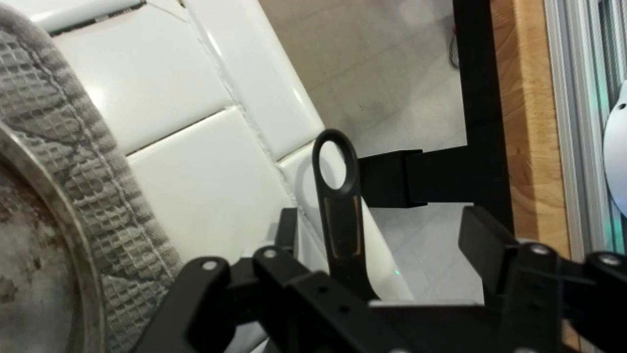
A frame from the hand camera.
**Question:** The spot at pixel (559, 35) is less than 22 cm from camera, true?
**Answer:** No.

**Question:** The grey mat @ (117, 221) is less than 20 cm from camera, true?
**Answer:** Yes.

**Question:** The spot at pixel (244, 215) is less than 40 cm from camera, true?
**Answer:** Yes.

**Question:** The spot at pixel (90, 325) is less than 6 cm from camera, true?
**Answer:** No.

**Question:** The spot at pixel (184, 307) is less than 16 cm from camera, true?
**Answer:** Yes.

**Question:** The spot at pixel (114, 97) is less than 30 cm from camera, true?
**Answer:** Yes.

